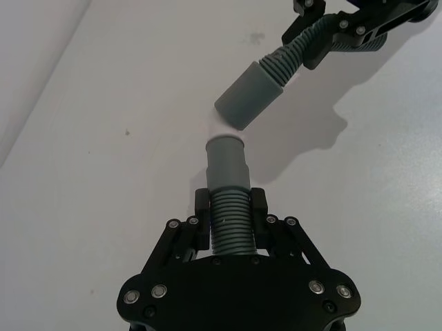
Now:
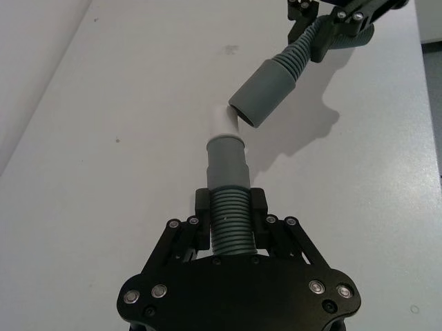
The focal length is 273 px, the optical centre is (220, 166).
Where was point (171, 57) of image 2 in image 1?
[189, 43]
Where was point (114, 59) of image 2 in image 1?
[128, 42]
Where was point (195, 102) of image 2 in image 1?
[215, 96]
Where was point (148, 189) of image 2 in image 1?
[159, 193]
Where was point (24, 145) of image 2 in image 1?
[28, 133]
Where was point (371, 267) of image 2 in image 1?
[411, 306]
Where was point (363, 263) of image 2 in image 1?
[402, 300]
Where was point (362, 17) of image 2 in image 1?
moved
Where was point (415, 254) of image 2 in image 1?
out of view
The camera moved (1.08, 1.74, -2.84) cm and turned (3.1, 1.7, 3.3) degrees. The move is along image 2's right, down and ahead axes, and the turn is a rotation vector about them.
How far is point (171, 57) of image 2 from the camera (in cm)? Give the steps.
Same point in image 1: (189, 43)
Lens distortion: small
With the camera's turn undone = (189, 43) rotated by (-3.1, -1.7, -3.3) degrees = (175, 62)
Shift in y = 62 - 57 = 5 px, too small to triangulate
Depth ~ 37.0 cm
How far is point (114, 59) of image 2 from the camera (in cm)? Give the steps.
Same point in image 1: (128, 42)
Lens distortion: small
With the camera's turn undone = (128, 42) rotated by (-3.1, -1.7, -3.3) degrees = (115, 64)
Shift in y = 64 - 59 = 5 px, too small to triangulate
Depth ~ 38.7 cm
